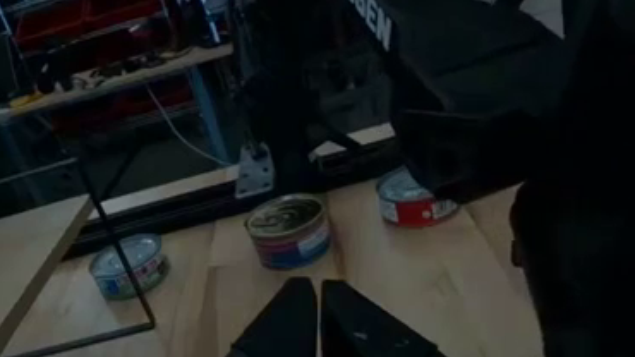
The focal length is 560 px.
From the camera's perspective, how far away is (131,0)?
350.6 cm

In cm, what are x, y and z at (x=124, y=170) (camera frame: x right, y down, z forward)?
(-113.4, -4.4, 319.5)

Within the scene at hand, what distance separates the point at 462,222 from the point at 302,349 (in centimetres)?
50.2

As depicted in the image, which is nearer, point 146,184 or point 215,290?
point 215,290

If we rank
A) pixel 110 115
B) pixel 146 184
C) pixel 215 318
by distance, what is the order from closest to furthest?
pixel 215 318 → pixel 146 184 → pixel 110 115

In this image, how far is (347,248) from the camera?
22.23 inches

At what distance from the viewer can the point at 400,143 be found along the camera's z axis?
25.4 centimetres

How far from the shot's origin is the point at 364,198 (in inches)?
25.68

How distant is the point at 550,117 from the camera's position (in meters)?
0.19

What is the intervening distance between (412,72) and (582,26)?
0.09 m

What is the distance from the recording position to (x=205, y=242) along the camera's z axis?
651 mm

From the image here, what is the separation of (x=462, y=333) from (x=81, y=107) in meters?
3.31

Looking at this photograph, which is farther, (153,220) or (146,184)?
(146,184)

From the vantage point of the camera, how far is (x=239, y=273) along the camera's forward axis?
1.869ft

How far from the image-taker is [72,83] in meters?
2.86

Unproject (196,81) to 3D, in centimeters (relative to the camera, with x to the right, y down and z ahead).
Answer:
(-63.3, -50.2, 289.1)

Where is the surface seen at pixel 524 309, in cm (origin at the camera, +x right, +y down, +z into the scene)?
(15.4, 9.9, 42.2)

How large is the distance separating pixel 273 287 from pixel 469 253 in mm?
183

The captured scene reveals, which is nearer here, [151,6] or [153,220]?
[153,220]

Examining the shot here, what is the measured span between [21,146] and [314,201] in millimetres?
3227

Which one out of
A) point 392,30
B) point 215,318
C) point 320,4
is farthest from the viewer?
point 215,318

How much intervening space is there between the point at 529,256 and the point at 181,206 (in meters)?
0.59

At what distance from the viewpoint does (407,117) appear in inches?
9.50
